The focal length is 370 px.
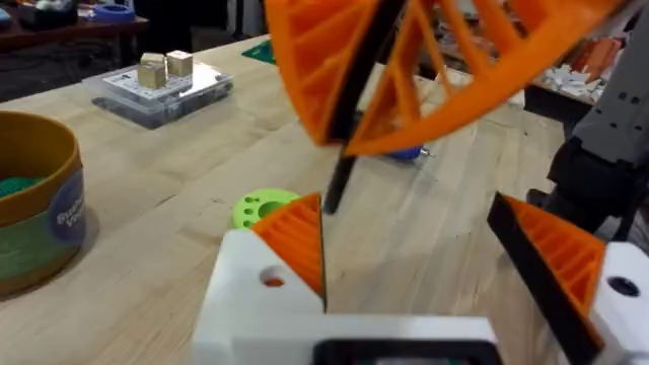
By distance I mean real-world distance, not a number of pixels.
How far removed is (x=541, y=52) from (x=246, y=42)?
93.0 centimetres

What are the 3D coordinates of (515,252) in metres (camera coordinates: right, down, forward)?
(0.102, 0.035, 0.194)

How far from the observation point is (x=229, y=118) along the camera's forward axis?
1.933 feet

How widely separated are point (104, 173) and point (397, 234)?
34.6cm

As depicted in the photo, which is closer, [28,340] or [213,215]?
[28,340]

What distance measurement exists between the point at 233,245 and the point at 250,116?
477 millimetres

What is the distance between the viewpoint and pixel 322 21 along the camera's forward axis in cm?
10.1

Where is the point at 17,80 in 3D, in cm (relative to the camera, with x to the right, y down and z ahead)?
(-166.9, -58.0, 202.8)

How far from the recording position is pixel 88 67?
2315 mm

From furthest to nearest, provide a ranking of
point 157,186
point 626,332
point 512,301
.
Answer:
point 157,186 > point 512,301 > point 626,332

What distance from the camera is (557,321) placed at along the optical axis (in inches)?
6.73

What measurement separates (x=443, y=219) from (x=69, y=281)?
0.407 m

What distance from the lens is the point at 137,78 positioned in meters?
0.552

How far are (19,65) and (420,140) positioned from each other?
2.844 m

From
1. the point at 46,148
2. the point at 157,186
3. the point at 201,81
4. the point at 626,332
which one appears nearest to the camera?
the point at 626,332

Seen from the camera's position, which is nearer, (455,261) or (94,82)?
(455,261)

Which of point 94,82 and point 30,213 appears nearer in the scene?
point 30,213

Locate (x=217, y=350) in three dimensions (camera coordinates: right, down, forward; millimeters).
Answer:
(-30, 47, 105)

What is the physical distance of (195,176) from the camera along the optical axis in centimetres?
45.1

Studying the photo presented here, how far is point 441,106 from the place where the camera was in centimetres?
8.9

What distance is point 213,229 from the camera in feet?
1.266

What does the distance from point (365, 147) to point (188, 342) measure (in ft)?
0.839

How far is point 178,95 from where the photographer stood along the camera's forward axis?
54.6cm
